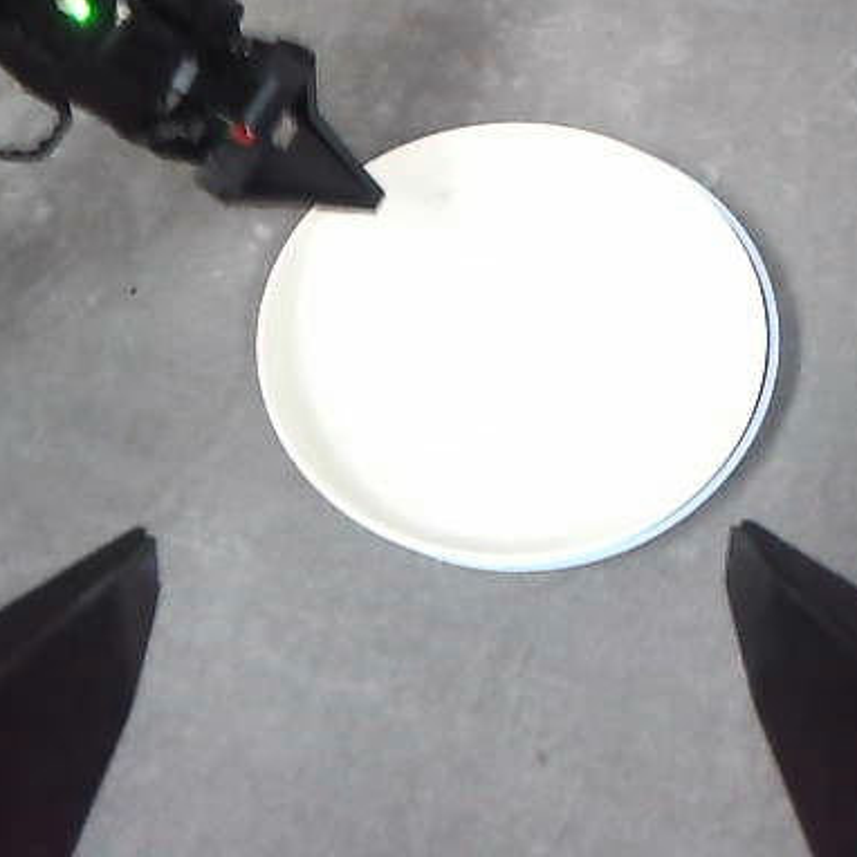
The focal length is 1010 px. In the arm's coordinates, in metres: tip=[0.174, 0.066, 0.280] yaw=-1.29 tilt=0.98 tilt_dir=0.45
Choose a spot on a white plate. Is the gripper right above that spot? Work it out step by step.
White plate: pixel (517, 344)
Where the gripper would land: (633, 836)
Gap right in the picture: about -0.029 m
Gap up in the picture: about 0.184 m
Picture right, in the arm's axes = (cos(yaw), sin(yaw)) = (cos(-1.29), sin(-1.29)) = (0.277, -0.961)
Picture up, in the arm's axes = (-sin(yaw), cos(yaw)) = (0.961, 0.277)
Move = gap right * picture right + gap up * picture up = -0.029 * (0.277, -0.961) + 0.184 * (0.961, 0.277) = (0.169, 0.079) m
Target = tip + move = (0.174, 0.066) + (0.169, 0.079) = (0.343, 0.145) m
Length of the move = sqrt(0.169^2 + 0.079^2) = 0.187 m
Lined up (within 0.02 m)? 0.187 >= 0.02, so no
